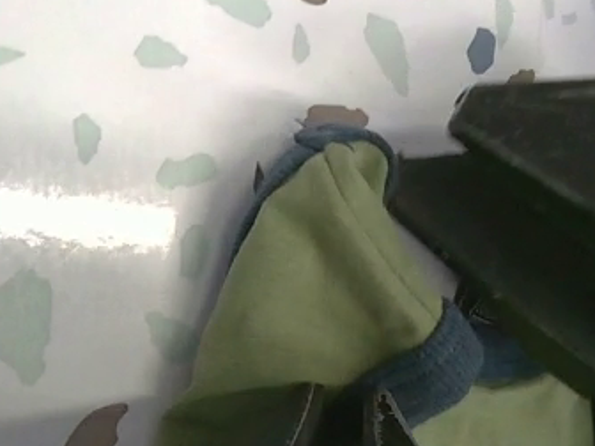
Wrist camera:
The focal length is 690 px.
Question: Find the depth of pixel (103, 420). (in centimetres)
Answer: 13.4 cm

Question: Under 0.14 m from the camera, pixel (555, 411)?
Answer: No

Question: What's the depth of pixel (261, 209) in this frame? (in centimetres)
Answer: 14.6 cm

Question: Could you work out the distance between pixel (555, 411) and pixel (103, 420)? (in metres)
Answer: 0.159 m

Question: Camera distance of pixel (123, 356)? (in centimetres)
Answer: 13.7 cm

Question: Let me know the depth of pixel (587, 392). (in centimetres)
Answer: 17.5 cm

